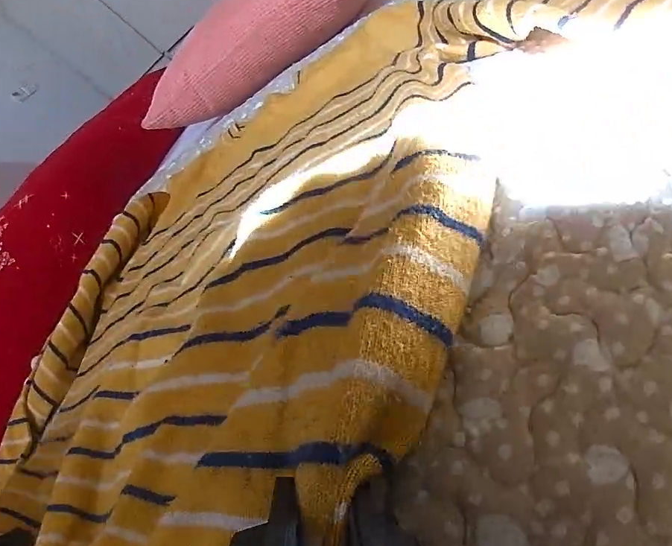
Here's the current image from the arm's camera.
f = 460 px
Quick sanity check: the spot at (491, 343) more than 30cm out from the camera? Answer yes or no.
no
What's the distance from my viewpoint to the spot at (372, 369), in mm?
About 123mm.
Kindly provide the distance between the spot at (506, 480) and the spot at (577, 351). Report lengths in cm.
Just about 4.0cm.
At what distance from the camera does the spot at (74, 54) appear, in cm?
203.7cm or so.
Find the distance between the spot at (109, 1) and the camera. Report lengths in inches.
It's about 71.0in away.
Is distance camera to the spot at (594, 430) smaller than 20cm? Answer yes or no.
yes
